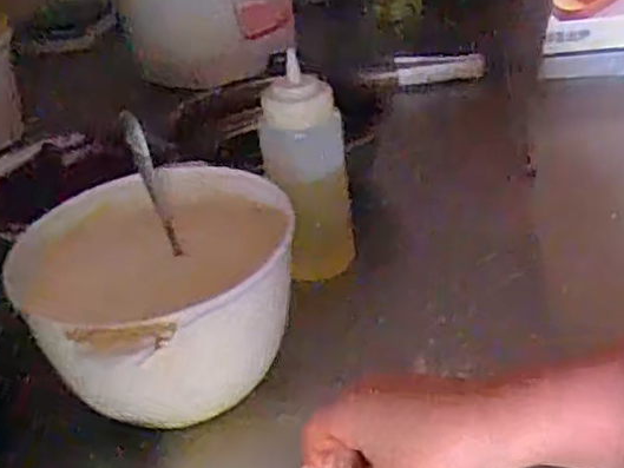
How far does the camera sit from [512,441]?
39.9 centimetres

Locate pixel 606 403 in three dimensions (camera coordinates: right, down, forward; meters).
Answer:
(0.138, 0.079, 0.378)

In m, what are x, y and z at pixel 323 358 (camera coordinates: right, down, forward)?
(0.008, 0.086, 0.552)

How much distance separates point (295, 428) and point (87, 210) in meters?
0.218

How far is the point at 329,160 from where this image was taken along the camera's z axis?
2.045 ft

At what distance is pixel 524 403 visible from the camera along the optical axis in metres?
0.397

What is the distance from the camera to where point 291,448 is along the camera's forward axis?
0.517 m

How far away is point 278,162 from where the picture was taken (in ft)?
2.041

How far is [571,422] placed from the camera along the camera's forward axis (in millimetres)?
385

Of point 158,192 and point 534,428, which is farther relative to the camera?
point 158,192

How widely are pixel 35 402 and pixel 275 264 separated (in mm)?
170

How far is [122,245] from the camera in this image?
0.590 metres

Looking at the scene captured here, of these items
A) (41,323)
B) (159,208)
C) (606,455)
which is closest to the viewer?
(606,455)

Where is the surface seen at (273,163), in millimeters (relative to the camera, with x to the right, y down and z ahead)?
(-31, -56, 625)

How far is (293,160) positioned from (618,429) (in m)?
0.326

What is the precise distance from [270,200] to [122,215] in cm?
11.4

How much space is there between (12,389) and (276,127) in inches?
10.26

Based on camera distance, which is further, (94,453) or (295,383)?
(295,383)

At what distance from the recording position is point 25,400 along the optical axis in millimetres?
488

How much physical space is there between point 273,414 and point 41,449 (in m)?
0.145

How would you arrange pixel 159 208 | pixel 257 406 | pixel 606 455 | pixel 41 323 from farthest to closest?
pixel 159 208
pixel 257 406
pixel 41 323
pixel 606 455

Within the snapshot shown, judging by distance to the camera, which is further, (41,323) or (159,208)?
(159,208)

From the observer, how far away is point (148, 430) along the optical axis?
0.509 m
